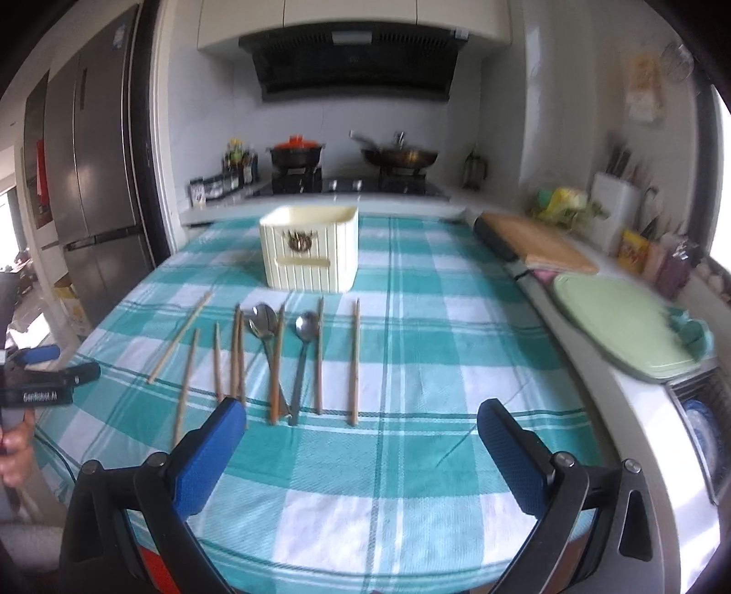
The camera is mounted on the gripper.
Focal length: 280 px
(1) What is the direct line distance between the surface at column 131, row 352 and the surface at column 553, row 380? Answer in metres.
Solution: 0.654 m
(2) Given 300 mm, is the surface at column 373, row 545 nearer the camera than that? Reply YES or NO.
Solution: YES
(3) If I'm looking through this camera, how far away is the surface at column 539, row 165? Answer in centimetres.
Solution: 77.6 cm
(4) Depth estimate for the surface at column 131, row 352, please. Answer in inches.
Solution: 13.7 in
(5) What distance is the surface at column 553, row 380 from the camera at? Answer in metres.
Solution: 0.320 m
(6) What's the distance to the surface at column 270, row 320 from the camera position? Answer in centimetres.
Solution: 40.7 cm
